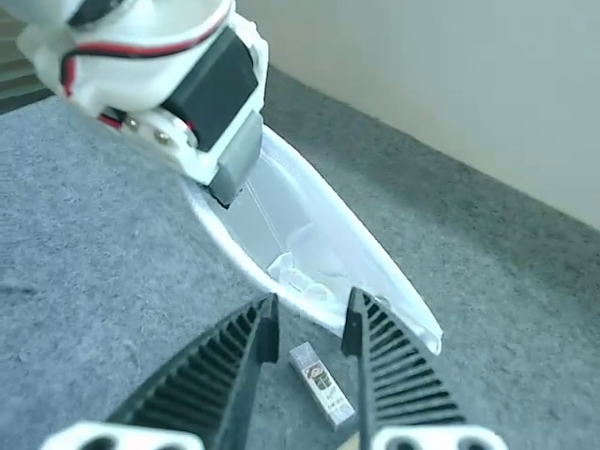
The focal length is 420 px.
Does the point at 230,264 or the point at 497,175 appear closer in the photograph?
the point at 230,264

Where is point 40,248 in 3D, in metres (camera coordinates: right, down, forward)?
(-0.237, 0.020, 0.371)

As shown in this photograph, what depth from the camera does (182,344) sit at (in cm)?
31.2

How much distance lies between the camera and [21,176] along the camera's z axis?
1.438 ft

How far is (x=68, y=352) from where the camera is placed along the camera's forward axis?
30.6 cm

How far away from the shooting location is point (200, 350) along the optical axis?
9.9 cm

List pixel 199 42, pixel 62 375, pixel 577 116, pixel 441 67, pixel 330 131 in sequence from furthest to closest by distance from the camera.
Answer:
pixel 330 131
pixel 441 67
pixel 577 116
pixel 62 375
pixel 199 42

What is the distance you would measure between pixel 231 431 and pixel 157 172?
1.329ft

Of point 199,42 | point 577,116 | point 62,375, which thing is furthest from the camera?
point 577,116

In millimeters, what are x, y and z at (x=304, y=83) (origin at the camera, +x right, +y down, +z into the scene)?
(-10, -197, 590)

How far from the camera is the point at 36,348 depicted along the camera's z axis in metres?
0.307

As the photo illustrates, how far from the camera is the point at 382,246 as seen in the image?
0.384 meters

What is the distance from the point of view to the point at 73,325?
0.320 metres

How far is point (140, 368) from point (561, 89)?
41.4cm

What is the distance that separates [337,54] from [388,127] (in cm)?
11.4

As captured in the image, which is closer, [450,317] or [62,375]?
[62,375]

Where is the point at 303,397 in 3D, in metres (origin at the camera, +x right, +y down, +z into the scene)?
(-0.006, 0.116, 0.288)

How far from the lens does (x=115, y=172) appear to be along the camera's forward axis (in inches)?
17.54

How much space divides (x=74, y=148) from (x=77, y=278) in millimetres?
192

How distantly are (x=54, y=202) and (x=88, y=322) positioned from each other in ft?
0.506

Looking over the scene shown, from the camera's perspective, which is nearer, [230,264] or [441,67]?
[230,264]

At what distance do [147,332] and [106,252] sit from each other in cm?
9.5

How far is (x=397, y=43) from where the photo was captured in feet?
1.523
